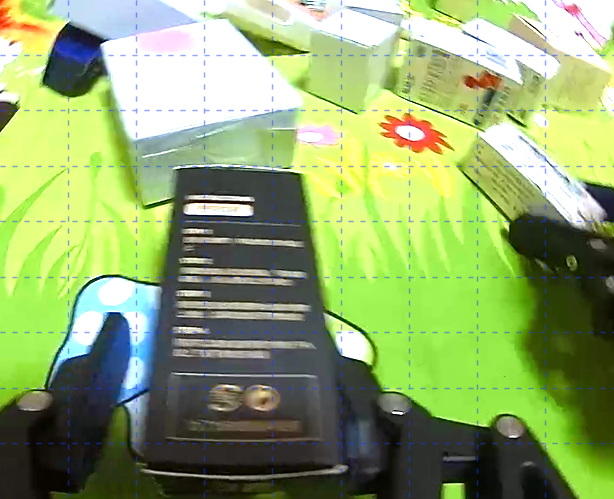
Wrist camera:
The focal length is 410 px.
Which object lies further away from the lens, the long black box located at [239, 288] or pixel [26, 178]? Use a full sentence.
Of the long black box located at [239, 288] and pixel [26, 178], the one farther from the camera is pixel [26, 178].
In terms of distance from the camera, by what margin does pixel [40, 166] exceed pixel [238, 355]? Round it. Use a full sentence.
From the viewpoint, pixel [40, 166] is farther than pixel [238, 355] by approximately 7 cm.
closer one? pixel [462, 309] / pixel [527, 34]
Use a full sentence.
Measured from the camera, the closer of pixel [462, 309] and pixel [527, 34] is pixel [462, 309].
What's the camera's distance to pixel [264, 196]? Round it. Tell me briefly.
The camera is separated from pixel [264, 196] by 12 cm.
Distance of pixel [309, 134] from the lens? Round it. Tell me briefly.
Pixel [309, 134] appears at a camera distance of 19 cm.
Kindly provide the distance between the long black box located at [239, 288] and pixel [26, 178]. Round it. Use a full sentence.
Pixel [26, 178] lies at a distance from the long black box located at [239, 288] of about 12 cm.
